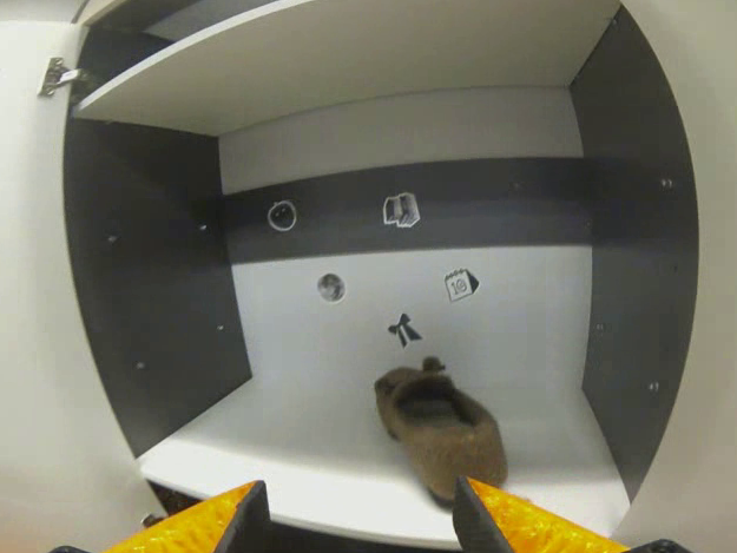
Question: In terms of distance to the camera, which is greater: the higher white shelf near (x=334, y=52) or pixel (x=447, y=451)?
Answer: the higher white shelf near (x=334, y=52)

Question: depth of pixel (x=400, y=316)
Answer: approximately 18.9 inches

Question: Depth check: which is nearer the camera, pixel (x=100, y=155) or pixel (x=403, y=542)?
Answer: pixel (x=403, y=542)

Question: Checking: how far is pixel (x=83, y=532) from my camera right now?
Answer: approximately 7.6 inches

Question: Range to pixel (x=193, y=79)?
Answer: approximately 11.7 inches

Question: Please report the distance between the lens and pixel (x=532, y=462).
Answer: approximately 10.8 inches

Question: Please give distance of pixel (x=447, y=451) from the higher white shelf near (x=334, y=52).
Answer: approximately 15.9 inches

